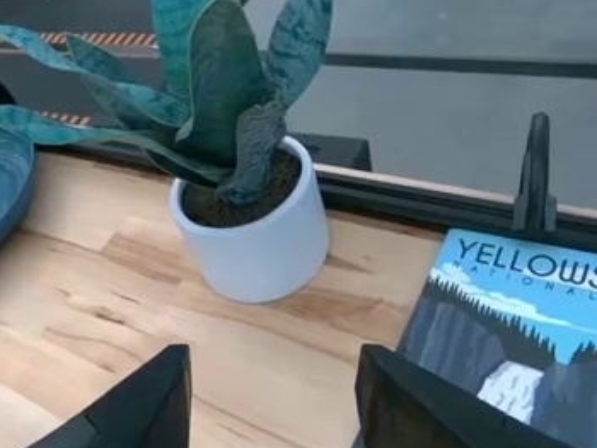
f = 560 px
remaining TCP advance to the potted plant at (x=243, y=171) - 22.0 cm
